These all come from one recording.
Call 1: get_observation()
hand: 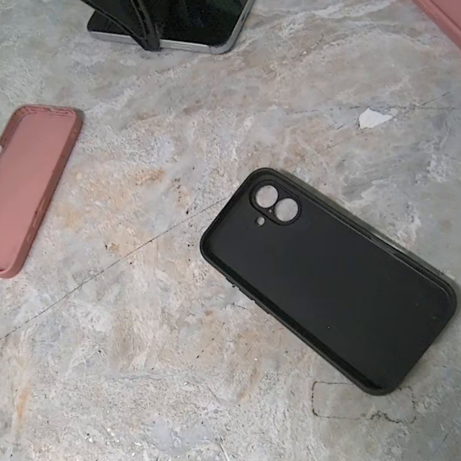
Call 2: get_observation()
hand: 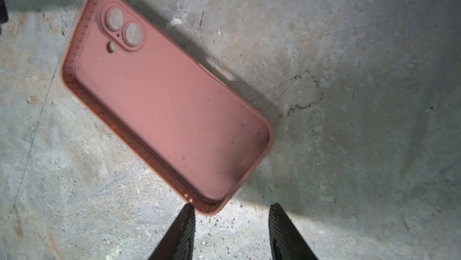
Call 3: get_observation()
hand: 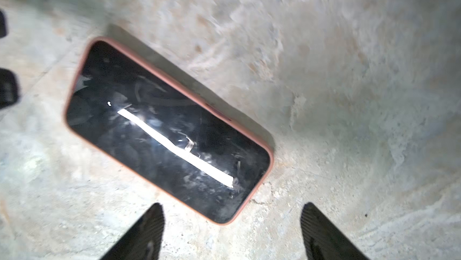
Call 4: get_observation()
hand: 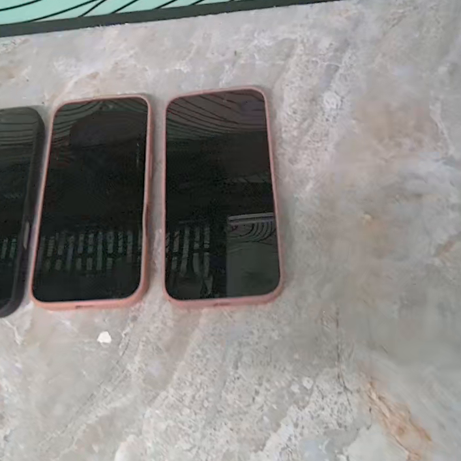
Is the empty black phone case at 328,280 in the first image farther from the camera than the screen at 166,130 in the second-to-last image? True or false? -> True.
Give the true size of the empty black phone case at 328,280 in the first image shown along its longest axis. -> 0.153 m.
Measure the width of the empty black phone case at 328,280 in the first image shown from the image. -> 0.080 m.
